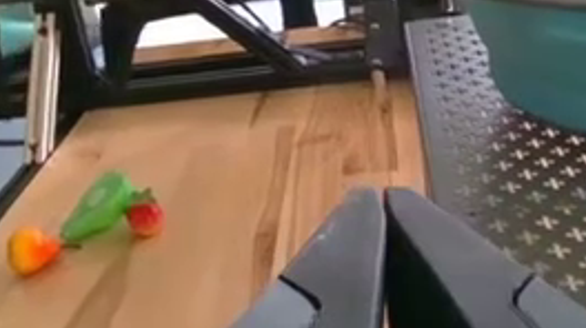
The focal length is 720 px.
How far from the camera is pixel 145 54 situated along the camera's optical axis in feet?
2.760

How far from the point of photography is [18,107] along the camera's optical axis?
30.04 inches

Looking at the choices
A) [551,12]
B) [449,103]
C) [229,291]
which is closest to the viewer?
[551,12]

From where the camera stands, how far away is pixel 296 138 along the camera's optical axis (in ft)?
2.032

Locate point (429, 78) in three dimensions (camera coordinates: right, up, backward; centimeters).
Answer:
(6.8, 4.3, -35.4)

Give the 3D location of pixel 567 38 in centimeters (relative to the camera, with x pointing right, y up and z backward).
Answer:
(9.2, 4.2, -23.4)

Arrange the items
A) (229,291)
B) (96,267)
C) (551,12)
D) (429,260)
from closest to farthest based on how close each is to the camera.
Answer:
(429,260)
(551,12)
(229,291)
(96,267)

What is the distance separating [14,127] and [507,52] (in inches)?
23.57

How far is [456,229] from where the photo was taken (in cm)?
8.9

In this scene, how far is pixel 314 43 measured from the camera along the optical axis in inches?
30.75

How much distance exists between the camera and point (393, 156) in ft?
1.871

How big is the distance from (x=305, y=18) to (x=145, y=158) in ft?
1.468

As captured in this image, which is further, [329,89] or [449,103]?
[329,89]

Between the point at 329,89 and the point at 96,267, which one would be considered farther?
the point at 329,89

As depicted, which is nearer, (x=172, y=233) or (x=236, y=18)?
(x=172, y=233)

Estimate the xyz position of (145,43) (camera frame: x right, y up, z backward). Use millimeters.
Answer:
(-183, 152, -899)

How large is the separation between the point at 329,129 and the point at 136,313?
24.8cm

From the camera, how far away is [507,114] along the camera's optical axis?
31.0cm

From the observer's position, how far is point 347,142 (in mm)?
601

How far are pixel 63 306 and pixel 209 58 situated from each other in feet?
1.235

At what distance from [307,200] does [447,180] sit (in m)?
0.265

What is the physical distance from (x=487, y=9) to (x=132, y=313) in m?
0.295

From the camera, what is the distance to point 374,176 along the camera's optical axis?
548 millimetres
